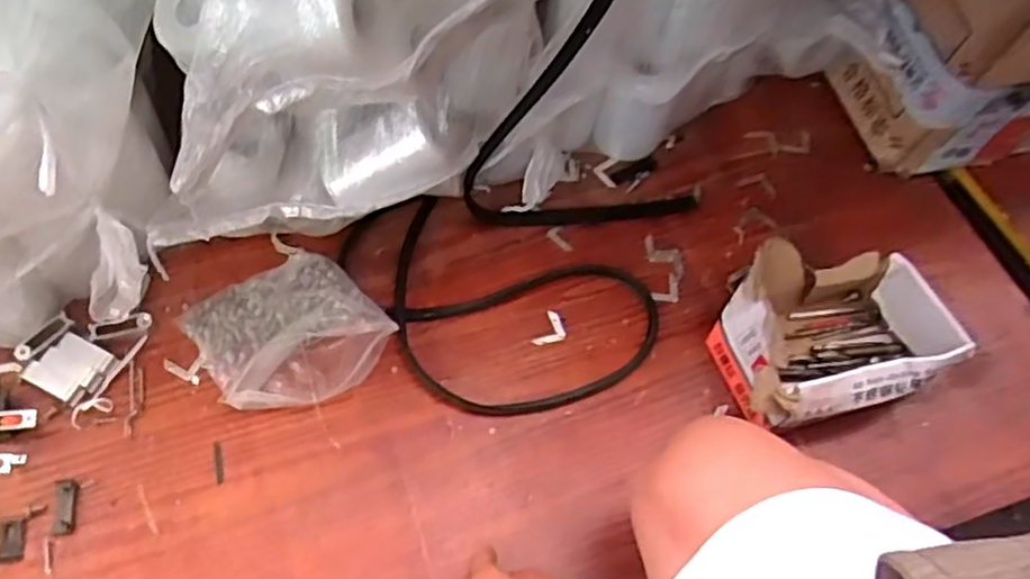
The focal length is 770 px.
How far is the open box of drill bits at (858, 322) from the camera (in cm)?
66.0
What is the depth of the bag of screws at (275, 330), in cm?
67.4
